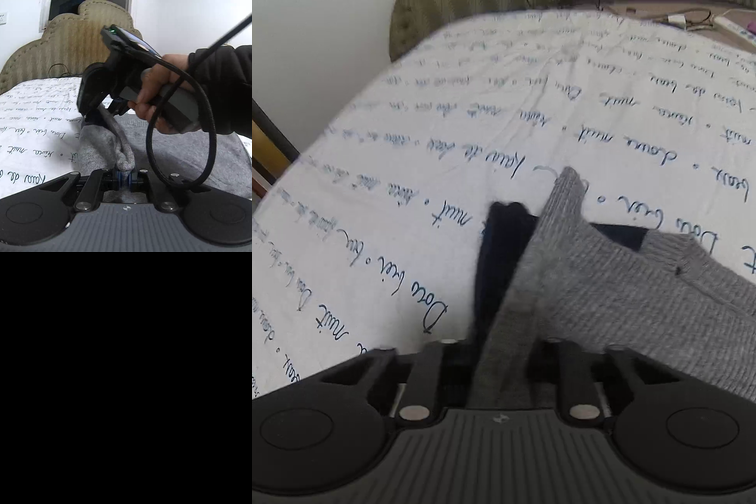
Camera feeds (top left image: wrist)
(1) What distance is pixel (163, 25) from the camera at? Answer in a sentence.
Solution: Along the camera's viewing axis, pixel (163, 25) is 73.7 inches out.
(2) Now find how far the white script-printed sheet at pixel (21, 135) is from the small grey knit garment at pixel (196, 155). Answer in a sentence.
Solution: The vector from the small grey knit garment at pixel (196, 155) to the white script-printed sheet at pixel (21, 135) has a length of 13.9 inches.
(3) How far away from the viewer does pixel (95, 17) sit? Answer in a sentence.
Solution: From where the picture was taken, pixel (95, 17) is about 40.3 inches away.
